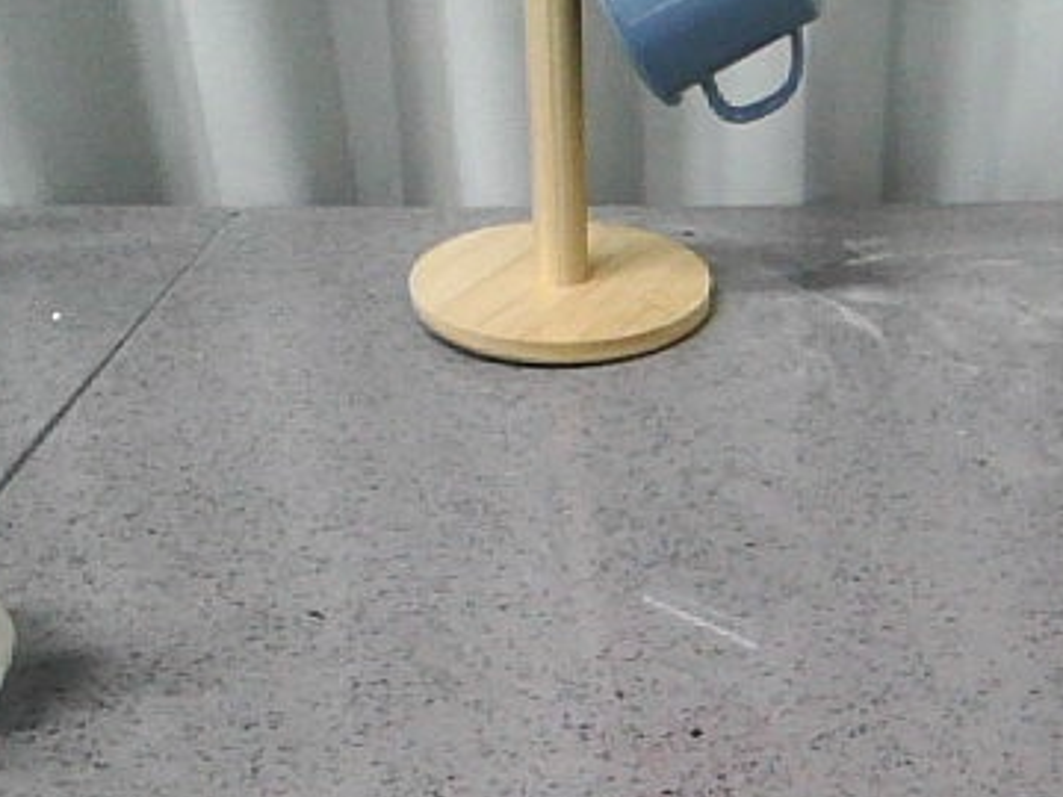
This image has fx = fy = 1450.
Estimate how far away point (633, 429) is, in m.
0.525
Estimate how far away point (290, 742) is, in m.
0.377
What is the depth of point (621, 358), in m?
0.572
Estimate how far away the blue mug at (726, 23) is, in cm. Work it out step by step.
Actual span ≈ 7.0 cm
Endpoints: (615, 23), (804, 23)
Span in pixels = 804 - 615 = 189 px
Distance = focal length * actual span / span in pixels = 1450 * 7.0 / 189 = 53.7 cm
